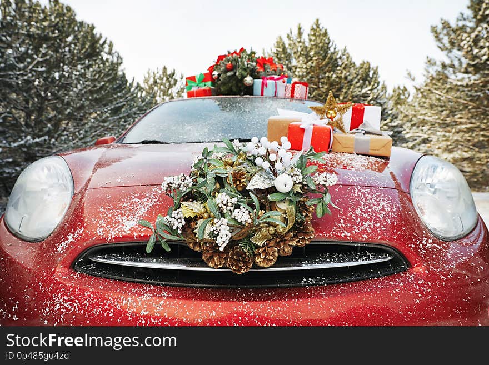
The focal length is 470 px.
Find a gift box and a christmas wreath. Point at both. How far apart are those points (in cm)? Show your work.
Gift box: pixel (362, 144), depth ≈ 161.8 cm
Christmas wreath: pixel (244, 203), depth ≈ 116.2 cm
Gap in the image plane ≈ 44.9 cm
Depth gap = 161.8 - 116.2 = 45.6 cm
Distance = sqrt(gap in the image plane^2 + depth gap^2) = sqrt(44.9^2 + 45.6^2) = 64.0 cm
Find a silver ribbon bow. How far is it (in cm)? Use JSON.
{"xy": [364, 137], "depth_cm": 161.8}
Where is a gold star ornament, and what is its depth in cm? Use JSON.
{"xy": [333, 111], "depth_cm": 177.6}
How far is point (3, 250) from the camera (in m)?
1.28
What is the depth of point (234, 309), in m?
1.12
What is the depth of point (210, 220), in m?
1.15
